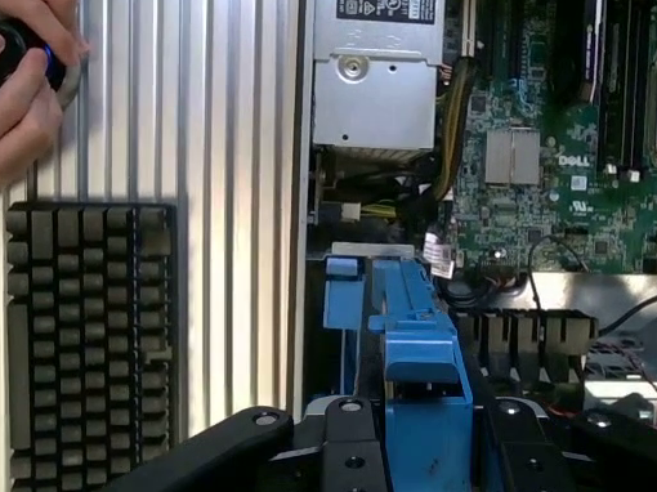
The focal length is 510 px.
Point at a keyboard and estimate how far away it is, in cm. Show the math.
Pixel: (92, 339)
Edges: (9, 358), (173, 358)
Size in the image = 173 − 9 = 164 px
Physical size ≈ 12.1 cm
Distance = focal length × physical size / size in the image = 510 × 12.1 / 164 = 37.6 cm
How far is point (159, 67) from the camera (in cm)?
41.8
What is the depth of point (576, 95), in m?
0.355
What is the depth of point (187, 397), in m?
0.431
